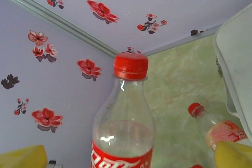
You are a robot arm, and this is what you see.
How far past the fingertips, in the pointing direction, is the white lidded box at x=247, y=61?
Approx. 0.190 metres.
Operator check: the white lidded box at x=247, y=61 left or right of TCP?
Right for the white lidded box at x=247, y=61.
